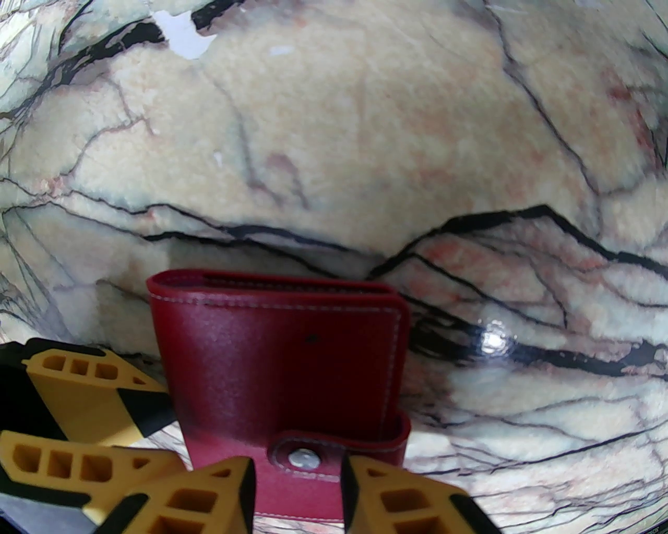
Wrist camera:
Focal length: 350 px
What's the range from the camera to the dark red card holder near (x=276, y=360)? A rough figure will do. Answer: about 9 cm
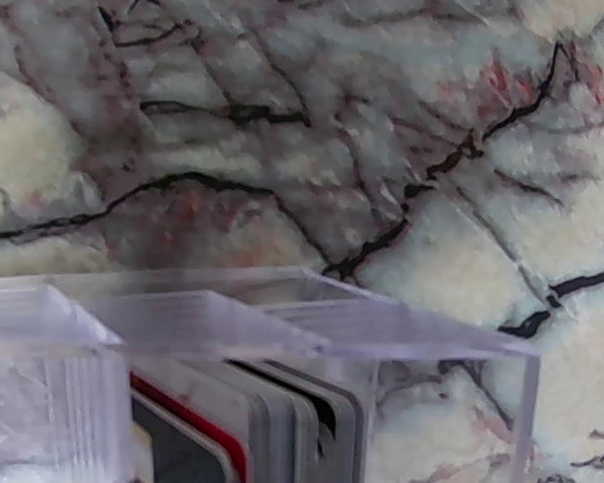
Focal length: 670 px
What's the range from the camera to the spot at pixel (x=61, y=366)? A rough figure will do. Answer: about 15 cm
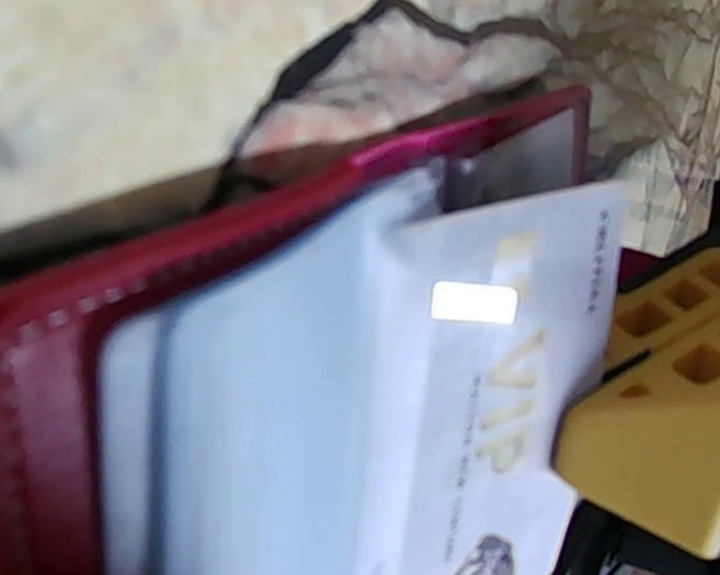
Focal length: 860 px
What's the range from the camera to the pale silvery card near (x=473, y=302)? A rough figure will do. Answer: about 13 cm
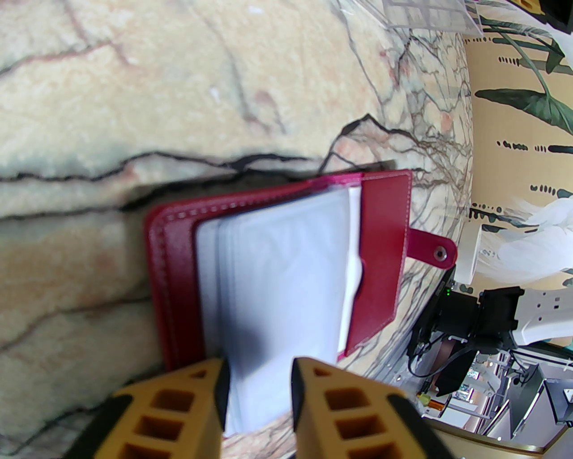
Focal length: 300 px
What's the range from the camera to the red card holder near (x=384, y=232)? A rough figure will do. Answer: about 16 cm
